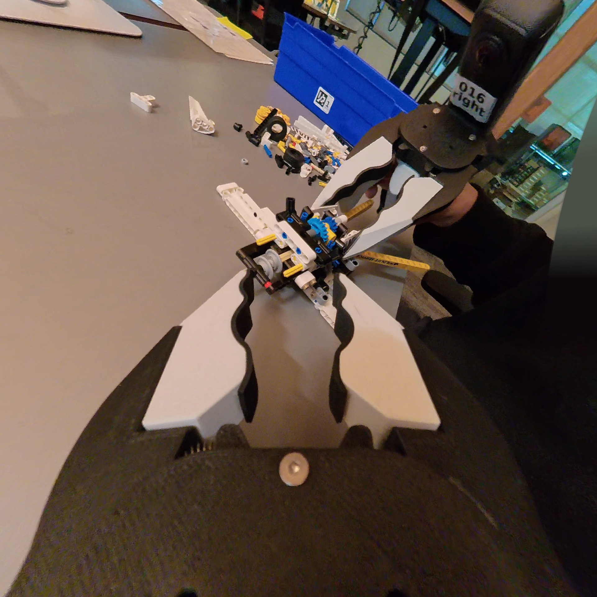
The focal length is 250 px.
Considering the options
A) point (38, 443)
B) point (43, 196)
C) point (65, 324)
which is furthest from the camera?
point (43, 196)

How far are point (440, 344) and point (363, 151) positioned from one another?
0.706 feet

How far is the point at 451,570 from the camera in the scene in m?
0.04

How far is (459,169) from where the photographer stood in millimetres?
213

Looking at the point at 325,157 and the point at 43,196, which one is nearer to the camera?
the point at 43,196

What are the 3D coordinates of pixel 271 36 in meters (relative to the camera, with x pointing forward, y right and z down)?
(1.979, -0.210, -2.068)

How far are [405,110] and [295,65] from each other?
0.940 ft

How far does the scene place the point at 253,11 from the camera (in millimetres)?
2428

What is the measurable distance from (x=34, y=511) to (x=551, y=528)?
25.7 cm

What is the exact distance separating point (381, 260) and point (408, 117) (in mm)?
128

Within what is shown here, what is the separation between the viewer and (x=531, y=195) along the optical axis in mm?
4718

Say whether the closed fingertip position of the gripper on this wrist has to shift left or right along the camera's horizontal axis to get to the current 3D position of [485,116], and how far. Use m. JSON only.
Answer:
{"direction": "right", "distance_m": 0.152}

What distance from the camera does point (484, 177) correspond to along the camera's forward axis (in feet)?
13.45

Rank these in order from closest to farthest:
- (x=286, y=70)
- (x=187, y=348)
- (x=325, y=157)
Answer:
(x=187, y=348) → (x=325, y=157) → (x=286, y=70)

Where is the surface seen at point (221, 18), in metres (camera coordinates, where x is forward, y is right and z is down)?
(0.658, -0.201, -0.735)

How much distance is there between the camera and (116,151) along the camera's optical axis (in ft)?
0.75

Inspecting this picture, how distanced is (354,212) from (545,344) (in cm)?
19.8

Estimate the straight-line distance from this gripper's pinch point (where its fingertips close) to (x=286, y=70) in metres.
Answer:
0.60

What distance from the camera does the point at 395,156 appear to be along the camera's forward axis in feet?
0.79

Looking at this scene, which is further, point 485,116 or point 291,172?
point 291,172

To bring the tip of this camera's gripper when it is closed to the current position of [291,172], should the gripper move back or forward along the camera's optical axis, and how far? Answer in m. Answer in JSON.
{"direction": "forward", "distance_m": 0.199}

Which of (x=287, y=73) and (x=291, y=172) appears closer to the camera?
(x=291, y=172)

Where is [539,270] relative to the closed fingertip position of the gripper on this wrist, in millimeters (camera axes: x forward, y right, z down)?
(129, 270, -18)

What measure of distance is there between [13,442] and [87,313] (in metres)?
0.07

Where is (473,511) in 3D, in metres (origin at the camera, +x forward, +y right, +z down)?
(0.045, 0.031, 0.038)

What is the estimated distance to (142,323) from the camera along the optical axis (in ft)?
0.51

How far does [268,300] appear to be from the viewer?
0.21 m
